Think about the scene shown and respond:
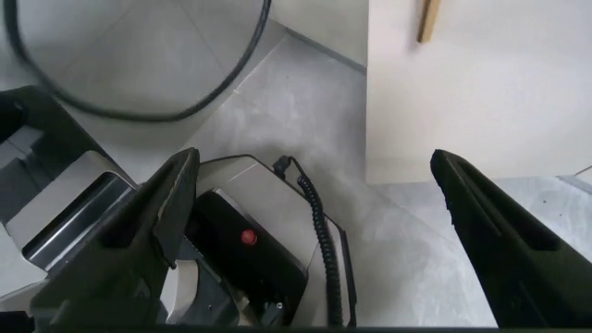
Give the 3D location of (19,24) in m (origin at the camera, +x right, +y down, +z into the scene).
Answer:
(-0.452, -0.236, 0.495)

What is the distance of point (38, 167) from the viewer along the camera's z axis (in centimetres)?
38.9

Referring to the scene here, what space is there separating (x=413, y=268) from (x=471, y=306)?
13.0 cm

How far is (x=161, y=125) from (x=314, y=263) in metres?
0.57

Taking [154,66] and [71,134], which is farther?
[154,66]

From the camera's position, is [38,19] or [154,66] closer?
[38,19]

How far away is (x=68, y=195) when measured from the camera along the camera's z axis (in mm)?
361

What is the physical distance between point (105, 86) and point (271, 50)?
0.50 metres

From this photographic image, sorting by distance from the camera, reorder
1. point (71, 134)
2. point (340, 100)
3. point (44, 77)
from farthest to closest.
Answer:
point (340, 100) > point (44, 77) > point (71, 134)

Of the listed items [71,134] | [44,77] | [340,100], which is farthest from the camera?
[340,100]

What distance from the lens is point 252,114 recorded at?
0.92 metres

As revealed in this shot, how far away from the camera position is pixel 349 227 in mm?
745

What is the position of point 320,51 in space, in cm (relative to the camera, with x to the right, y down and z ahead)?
(8.1, -35.3, 91.8)

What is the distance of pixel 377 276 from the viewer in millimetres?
694

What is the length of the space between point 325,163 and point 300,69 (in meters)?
0.32

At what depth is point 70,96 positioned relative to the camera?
61.4cm

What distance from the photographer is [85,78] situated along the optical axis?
612mm

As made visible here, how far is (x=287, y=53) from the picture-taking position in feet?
3.13

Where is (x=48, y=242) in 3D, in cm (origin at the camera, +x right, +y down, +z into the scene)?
(-29.7, 9.2, 36.3)

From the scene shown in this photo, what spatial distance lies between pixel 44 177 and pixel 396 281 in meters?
0.67

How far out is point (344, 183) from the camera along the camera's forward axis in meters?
0.78

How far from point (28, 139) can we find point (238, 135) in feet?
1.79
